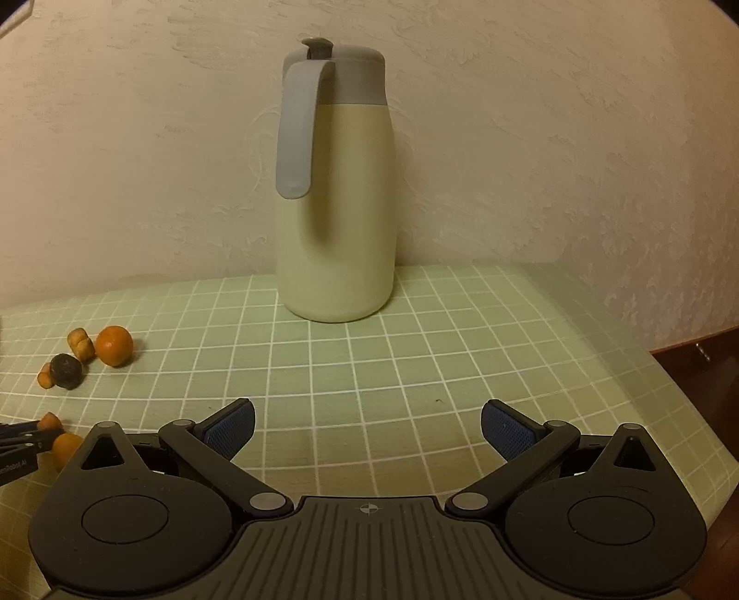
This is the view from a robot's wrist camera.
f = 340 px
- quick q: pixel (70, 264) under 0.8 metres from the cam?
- Yep
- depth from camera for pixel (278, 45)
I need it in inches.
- Along the camera's viewing axis, pixel (278, 45) is 12 inches out.
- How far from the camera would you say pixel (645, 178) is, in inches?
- The estimated depth of pixel (645, 178) from the camera is 18 inches.
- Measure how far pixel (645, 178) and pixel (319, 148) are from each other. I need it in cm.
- Pixel (645, 178) and pixel (319, 148) are 61 centimetres apart.
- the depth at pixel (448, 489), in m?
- The depth of pixel (448, 489) is 0.22 metres.
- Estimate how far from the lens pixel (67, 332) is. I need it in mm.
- In this image, the depth of pixel (67, 332) is roughly 335 millimetres.
